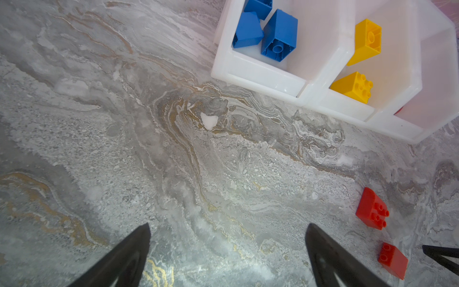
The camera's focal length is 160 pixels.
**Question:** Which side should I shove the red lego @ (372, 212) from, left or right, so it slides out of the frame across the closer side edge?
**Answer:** Left

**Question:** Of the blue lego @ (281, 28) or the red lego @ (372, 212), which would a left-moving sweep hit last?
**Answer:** The blue lego

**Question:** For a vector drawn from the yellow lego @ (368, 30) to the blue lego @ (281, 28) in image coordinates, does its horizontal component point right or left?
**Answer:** Left

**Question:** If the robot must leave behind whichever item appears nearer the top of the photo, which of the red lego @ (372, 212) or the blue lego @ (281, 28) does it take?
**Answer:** The red lego

